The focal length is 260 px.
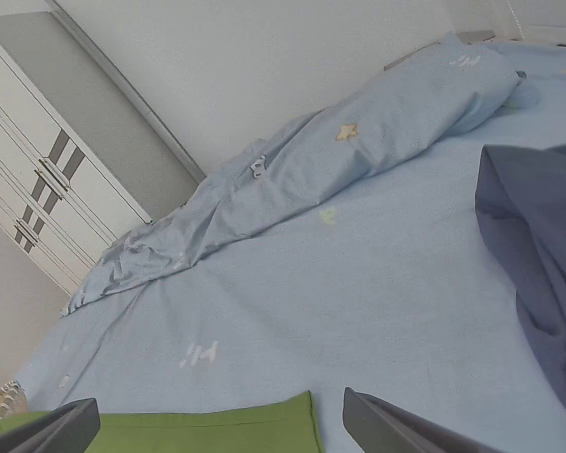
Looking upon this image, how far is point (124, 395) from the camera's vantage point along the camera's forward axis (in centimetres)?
23.8

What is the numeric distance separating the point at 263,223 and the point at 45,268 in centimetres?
231.8

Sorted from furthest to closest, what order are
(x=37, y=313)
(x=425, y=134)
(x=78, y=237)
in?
(x=37, y=313) → (x=78, y=237) → (x=425, y=134)

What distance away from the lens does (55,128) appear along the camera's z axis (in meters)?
0.945

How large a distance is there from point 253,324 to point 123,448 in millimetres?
181

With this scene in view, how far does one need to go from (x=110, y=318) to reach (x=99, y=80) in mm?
1433

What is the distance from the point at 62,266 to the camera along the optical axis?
61.11 inches

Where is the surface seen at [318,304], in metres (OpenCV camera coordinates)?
(0.033, 0.067, 0.227)

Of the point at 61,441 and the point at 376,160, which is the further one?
the point at 376,160

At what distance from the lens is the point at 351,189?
1.224 feet

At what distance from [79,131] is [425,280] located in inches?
54.88

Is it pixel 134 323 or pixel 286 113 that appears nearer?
pixel 134 323

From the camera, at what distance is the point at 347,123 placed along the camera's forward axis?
0.404 metres

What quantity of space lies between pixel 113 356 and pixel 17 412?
26.5 centimetres

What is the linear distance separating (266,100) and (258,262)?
1.188m

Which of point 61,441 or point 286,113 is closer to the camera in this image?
point 61,441

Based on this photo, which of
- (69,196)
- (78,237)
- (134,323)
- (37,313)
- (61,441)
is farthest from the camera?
(37,313)

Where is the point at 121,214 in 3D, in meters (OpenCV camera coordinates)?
(-0.821, -0.084, 1.197)

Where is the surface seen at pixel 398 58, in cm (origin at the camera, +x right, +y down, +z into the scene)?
(54.8, -75.2, 110.5)

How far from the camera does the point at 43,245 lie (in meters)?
1.455

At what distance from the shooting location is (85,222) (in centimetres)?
125.7

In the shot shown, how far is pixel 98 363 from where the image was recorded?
1.112 ft

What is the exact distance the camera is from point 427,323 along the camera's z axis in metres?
0.162
